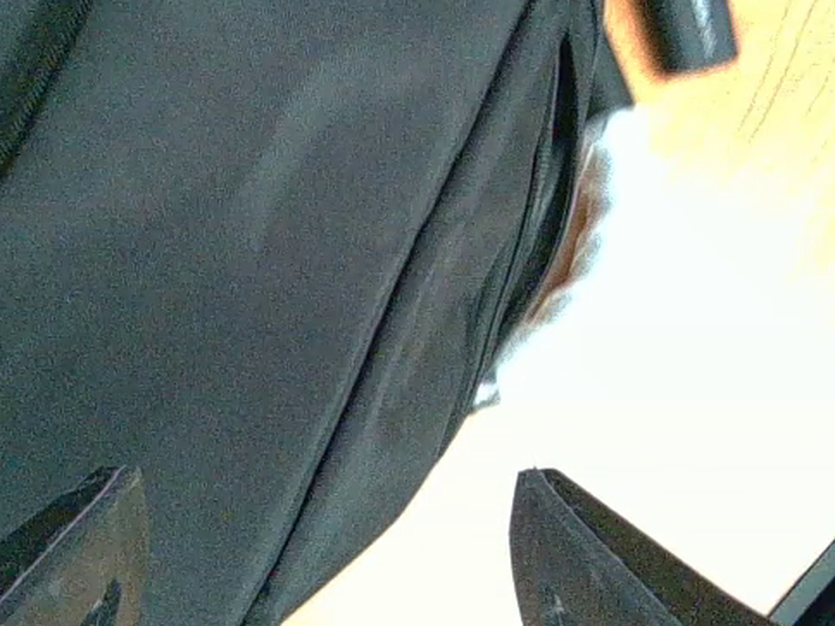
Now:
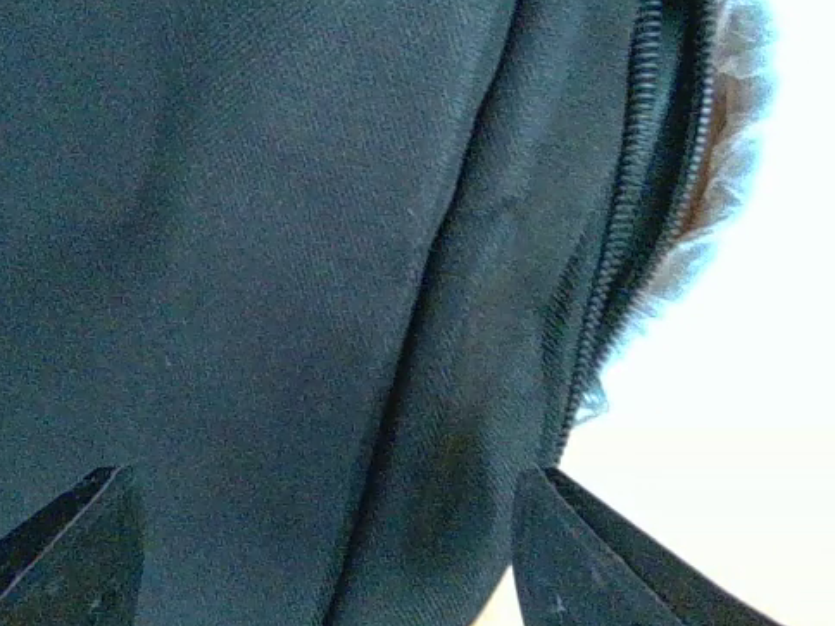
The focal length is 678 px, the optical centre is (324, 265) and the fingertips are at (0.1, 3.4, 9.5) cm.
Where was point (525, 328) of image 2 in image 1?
[457, 312]
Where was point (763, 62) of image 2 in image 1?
[607, 187]
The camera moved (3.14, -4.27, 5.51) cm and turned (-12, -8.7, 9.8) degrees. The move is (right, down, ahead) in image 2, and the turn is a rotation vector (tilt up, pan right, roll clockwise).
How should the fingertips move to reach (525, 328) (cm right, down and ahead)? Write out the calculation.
Match in image 1: (457, 312)
Lens distortion: small
Corrected for the turn = (457, 312) rotated by (12, 8.7, -9.8) degrees = (564, 135)
Parallax in y = 135 - 328 = -193 px
Pixels from centre = 135 - 265 = -130 px
Depth = (focal length * move down - pixels from centre * move ahead) / parallax = (678 * (-4.27) - (-130) * 5.51) / (-193) = (-2895.06 - (-716.3)) / (-193) = -2178.76 / (-193) = 11.3 cm
Right of the camera = (x - centre x) * depth / focal length = (525 - 324) * 11.3 / 678 = 3.4 cm
Down from the camera = (y - centre y) * depth / focal length = (328 - 265) * 11.3 / 678 = 1.1 cm
From the fingertips = (right, down, depth) - fingertips = (3.4, 1.1, 11.3) - (0.1, 3.4, 9.5) = (3.3, -2.3, 1.8) cm
Would closing now pinch that exact spot? no
